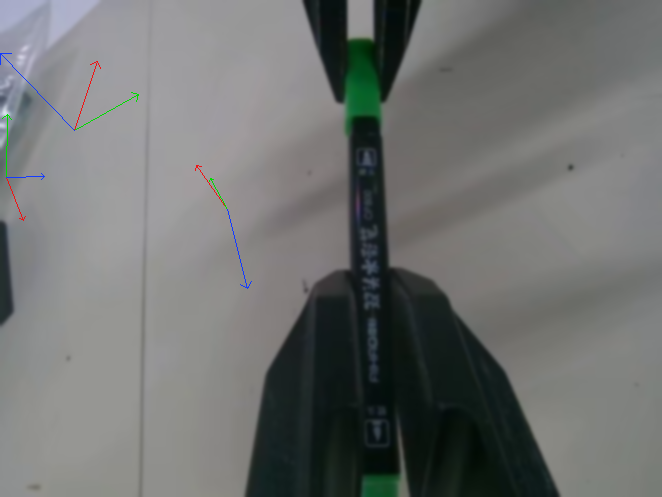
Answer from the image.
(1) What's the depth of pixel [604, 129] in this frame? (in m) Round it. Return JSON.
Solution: {"answer_m": 0.15}
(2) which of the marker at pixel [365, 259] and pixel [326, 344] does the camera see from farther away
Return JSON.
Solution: {"answer": "marker at pixel [365, 259]"}
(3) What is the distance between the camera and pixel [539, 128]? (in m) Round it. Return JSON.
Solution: {"answer_m": 0.16}
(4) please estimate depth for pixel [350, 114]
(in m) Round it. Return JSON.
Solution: {"answer_m": 0.11}
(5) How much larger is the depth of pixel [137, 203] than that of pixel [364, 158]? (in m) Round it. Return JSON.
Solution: {"answer_m": 0.21}
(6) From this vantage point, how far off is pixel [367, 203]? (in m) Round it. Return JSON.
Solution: {"answer_m": 0.10}
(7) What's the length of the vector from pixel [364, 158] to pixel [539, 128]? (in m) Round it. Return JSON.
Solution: {"answer_m": 0.10}
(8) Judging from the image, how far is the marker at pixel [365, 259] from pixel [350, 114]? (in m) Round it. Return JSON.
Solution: {"answer_m": 0.04}
